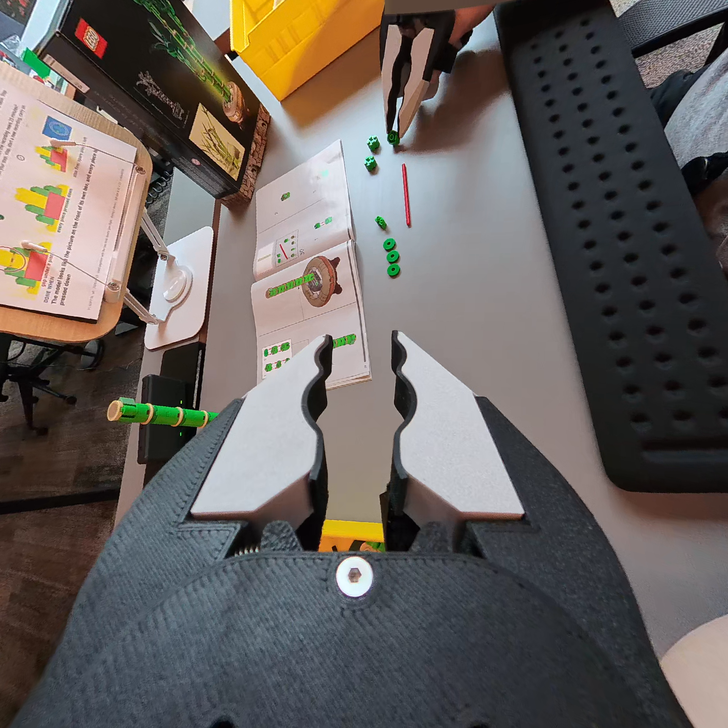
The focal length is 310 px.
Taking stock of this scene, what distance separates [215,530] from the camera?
0.199 feet

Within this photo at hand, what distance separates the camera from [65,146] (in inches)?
15.90

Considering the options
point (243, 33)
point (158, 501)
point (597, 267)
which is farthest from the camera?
point (243, 33)

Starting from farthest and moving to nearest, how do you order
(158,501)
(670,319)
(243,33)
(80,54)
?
(243,33) → (80,54) → (670,319) → (158,501)

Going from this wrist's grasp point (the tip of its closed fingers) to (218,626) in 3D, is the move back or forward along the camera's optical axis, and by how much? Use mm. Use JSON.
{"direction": "back", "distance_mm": 108}

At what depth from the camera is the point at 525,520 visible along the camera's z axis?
6.2cm

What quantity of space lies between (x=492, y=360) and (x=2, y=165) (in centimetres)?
60.0

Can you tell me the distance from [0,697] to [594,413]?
3256mm

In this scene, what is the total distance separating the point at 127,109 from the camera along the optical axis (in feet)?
1.302

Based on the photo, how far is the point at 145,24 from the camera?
0.393 m

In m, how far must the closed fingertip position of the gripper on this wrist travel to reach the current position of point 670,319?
0.246

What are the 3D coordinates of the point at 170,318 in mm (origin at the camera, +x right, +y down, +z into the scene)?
(-357, -84, 564)

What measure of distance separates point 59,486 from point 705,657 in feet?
9.490

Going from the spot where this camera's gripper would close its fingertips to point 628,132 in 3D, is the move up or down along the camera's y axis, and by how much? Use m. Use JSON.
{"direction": "up", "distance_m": 0.194}

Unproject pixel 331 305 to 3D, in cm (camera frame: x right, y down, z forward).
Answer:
(-4.3, -7.8, 40.4)

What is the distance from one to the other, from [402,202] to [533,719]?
440 mm

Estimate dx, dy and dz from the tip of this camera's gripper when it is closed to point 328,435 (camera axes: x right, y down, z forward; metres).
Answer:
(-0.042, 0.100, 0.212)

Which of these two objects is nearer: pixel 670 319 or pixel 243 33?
pixel 670 319

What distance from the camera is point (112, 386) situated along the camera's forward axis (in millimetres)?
1974

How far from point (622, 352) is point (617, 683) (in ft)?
0.877

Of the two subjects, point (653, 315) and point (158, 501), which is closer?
point (158, 501)

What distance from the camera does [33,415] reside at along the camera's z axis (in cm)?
238.6

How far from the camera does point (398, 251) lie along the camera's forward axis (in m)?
0.381

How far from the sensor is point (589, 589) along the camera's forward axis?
52 mm

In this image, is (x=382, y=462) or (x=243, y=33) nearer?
(x=382, y=462)

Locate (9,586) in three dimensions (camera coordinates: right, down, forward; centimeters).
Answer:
(-227.8, 143.1, 196.2)

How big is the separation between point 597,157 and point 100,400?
2.624m
